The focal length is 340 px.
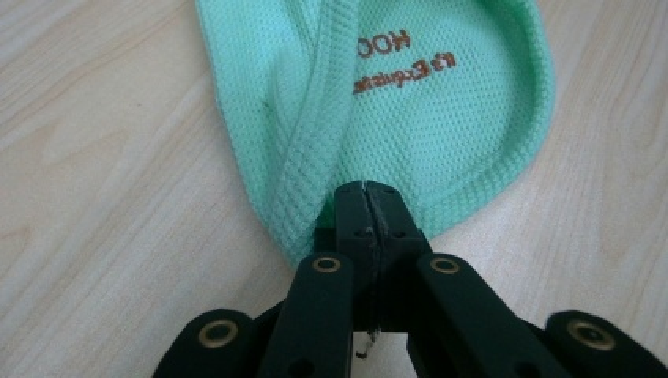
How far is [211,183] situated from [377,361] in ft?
0.251

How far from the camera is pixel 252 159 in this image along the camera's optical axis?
0.325 feet

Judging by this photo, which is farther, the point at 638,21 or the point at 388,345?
the point at 638,21

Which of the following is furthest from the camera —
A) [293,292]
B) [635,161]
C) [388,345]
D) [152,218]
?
[635,161]

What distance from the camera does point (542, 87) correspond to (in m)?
0.133

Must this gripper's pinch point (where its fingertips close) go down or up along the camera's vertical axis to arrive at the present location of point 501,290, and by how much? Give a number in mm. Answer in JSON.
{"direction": "down", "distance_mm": 27}

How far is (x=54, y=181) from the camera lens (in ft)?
0.370

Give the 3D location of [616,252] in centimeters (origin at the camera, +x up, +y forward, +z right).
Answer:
(-2.3, 12.2, 10.2)

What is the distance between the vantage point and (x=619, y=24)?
0.158 metres

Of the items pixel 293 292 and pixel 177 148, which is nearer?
pixel 293 292

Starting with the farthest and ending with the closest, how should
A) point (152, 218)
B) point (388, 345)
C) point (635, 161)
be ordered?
point (635, 161), point (152, 218), point (388, 345)

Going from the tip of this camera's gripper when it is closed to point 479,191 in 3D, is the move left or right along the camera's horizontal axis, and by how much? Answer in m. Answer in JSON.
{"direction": "right", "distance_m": 0.042}

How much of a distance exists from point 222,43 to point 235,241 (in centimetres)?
6.4

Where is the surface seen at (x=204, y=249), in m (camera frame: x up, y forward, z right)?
(-0.019, 0.110, -0.042)

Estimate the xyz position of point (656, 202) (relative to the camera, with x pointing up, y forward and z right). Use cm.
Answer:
(-0.5, 13.0, 12.3)

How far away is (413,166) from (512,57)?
77mm

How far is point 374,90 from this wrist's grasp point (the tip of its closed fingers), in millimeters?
41

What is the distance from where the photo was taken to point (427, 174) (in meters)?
0.105

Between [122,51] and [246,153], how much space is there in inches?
3.01

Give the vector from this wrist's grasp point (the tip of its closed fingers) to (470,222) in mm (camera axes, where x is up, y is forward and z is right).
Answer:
(-4, 7, 38)

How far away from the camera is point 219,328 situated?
58 mm

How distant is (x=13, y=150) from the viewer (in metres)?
0.115

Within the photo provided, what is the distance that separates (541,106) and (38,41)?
0.193m

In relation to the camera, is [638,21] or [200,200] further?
[638,21]

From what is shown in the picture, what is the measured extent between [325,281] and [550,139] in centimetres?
11.7

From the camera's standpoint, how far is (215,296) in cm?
10.6

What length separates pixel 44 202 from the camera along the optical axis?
110 mm
